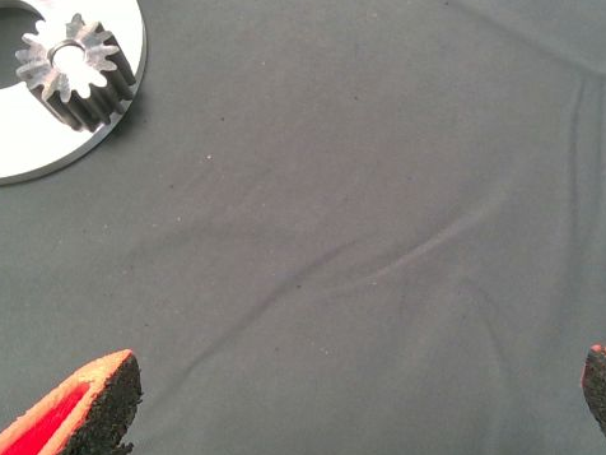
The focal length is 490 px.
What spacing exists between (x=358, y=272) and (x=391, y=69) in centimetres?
10.3

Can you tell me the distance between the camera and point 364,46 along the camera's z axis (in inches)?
9.74

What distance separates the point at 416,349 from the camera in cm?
20.8

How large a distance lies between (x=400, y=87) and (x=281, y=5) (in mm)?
73

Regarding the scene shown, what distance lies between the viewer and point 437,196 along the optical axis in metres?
0.227

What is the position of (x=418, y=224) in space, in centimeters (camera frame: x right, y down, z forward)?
(5.3, -0.1, 22.3)

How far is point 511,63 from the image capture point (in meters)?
0.248

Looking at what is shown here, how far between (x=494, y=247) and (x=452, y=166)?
0.043 m

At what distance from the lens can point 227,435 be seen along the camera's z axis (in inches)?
7.74

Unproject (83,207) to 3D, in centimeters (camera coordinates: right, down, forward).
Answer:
(-9.7, -0.9, 22.0)

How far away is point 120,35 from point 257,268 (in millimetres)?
129

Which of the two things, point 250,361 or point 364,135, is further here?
point 364,135

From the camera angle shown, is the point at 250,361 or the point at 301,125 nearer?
the point at 250,361

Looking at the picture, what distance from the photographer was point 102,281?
0.211 metres

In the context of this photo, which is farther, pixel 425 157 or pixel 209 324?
pixel 425 157

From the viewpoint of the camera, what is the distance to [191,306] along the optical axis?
210mm

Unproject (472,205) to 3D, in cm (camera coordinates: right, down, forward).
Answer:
(7.9, -1.0, 22.6)

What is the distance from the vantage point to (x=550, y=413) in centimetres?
20.2

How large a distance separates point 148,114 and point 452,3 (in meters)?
0.164

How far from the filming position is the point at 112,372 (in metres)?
0.088

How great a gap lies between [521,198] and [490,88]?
5.8cm
